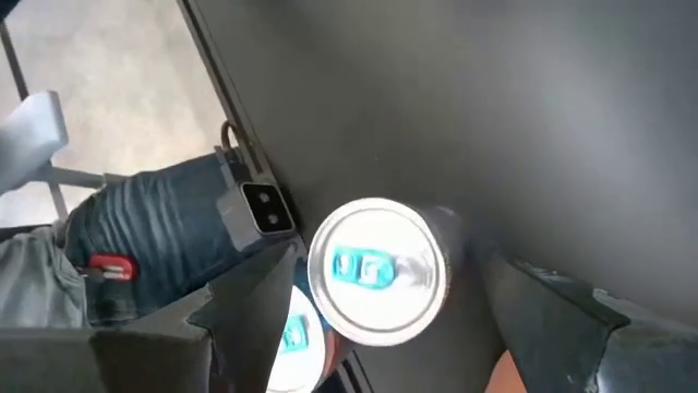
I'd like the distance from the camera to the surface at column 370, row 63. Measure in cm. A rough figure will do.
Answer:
about 27 cm
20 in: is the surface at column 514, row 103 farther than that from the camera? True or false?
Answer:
false
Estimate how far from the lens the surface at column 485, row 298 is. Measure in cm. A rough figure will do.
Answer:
about 23 cm
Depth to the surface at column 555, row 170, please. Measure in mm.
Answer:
about 221 mm
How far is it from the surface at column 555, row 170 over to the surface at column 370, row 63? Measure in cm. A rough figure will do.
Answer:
about 15 cm
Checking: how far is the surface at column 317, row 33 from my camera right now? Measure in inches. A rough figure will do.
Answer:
about 11 in
